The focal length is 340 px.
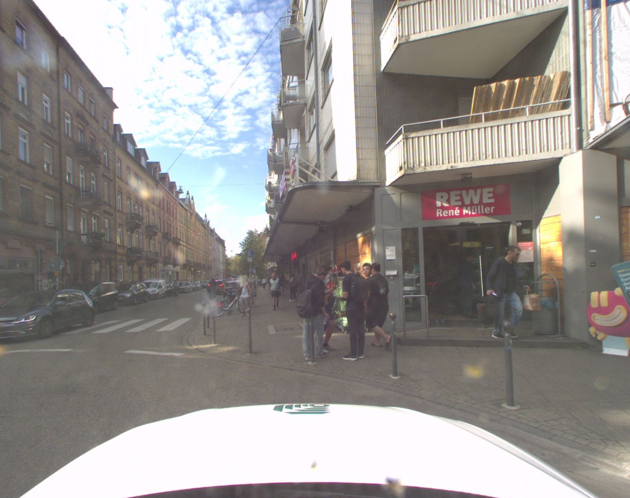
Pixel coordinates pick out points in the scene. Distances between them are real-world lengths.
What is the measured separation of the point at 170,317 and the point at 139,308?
24.5 feet

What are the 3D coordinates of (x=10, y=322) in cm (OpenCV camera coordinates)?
(-835, 199, 878)

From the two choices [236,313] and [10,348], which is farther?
[236,313]

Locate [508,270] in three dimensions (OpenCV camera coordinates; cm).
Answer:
(368, 43, 678)

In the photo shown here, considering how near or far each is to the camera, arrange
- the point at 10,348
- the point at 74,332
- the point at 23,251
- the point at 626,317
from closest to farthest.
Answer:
the point at 626,317 → the point at 10,348 → the point at 74,332 → the point at 23,251

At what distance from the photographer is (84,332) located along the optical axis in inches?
415

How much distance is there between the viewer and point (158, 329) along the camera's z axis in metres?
10.9

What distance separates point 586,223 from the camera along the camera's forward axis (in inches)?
250

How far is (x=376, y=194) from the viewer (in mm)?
8409

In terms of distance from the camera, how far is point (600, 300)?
20.0 feet

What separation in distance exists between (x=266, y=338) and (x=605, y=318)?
669cm

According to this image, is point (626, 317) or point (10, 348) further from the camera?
point (10, 348)

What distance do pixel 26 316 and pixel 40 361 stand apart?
12.7ft

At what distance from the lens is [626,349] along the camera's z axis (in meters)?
5.84

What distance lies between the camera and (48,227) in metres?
21.5

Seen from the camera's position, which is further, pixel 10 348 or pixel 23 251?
pixel 23 251

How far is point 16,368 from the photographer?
5.95 m

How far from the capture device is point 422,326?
26.1ft

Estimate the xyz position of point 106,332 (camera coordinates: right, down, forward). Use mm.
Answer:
(-6775, 2656, 10557)

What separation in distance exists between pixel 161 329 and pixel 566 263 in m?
11.0

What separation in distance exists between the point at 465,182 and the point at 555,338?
3.59 meters

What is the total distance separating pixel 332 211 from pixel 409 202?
3086 mm

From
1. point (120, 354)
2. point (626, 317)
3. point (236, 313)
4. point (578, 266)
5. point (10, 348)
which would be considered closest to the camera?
point (626, 317)
